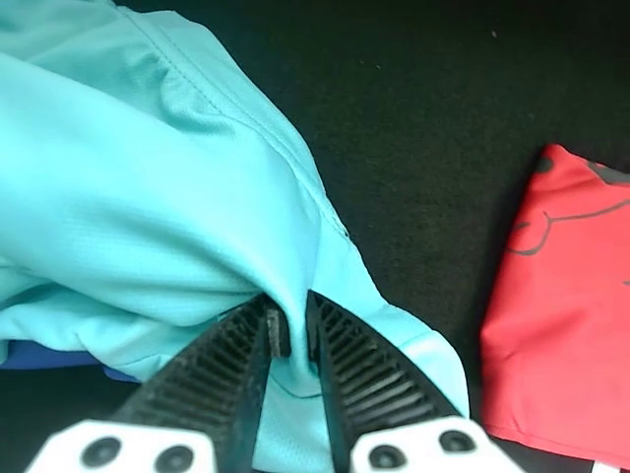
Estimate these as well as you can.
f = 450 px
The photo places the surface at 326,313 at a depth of 12 centimetres.
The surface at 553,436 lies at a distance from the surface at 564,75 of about 17 centimetres.
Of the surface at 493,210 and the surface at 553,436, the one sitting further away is the surface at 493,210.
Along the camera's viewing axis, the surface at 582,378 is 20 centimetres out.
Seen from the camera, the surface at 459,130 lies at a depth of 22 centimetres.
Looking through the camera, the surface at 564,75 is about 22 centimetres away.
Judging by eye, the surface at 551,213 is 21 centimetres from the camera.
